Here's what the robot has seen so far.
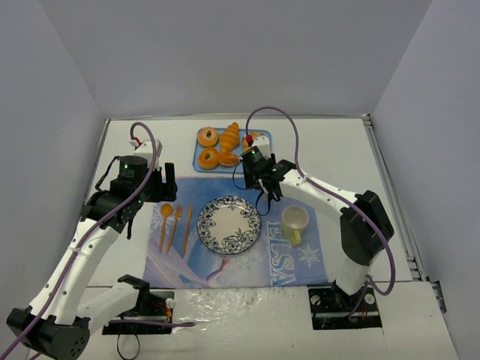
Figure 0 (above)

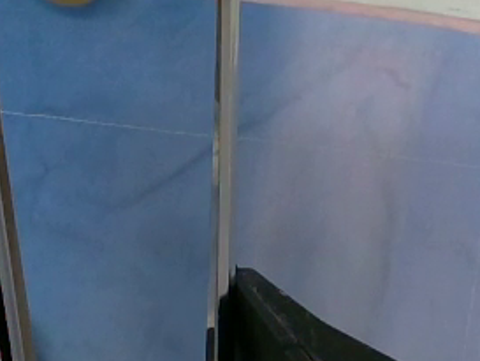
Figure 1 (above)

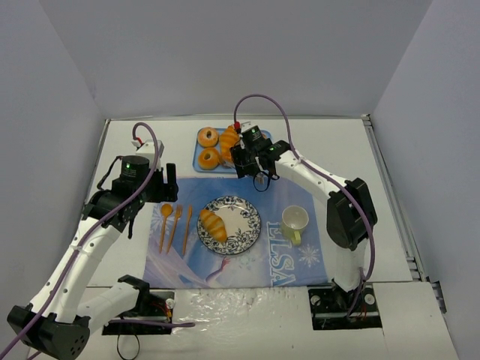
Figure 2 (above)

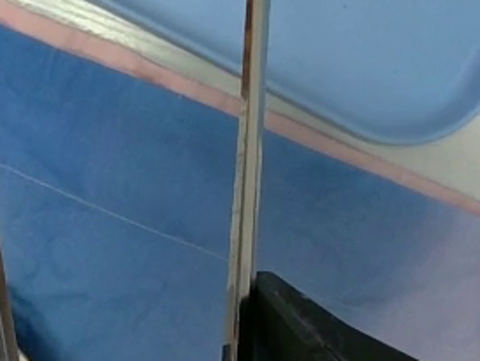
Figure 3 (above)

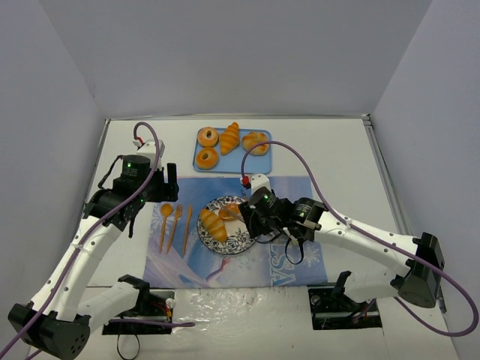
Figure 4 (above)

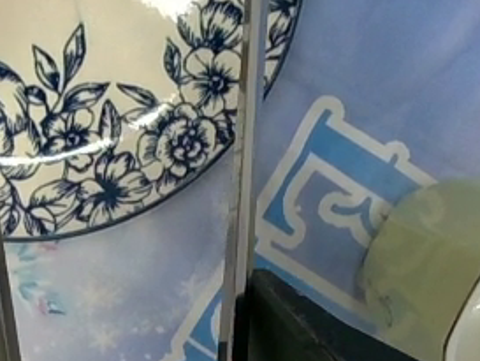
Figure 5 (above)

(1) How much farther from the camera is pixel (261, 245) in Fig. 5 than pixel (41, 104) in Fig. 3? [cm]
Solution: 5.1 centimetres
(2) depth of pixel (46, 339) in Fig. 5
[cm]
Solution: roughly 29.0 centimetres
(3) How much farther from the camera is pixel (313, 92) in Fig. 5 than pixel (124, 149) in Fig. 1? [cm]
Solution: 4.2 centimetres
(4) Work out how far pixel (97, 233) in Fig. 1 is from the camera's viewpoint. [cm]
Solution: roughly 24.5 centimetres
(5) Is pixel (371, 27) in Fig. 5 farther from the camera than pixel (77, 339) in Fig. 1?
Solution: yes
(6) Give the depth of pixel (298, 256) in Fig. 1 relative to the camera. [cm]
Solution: roughly 26.5 centimetres
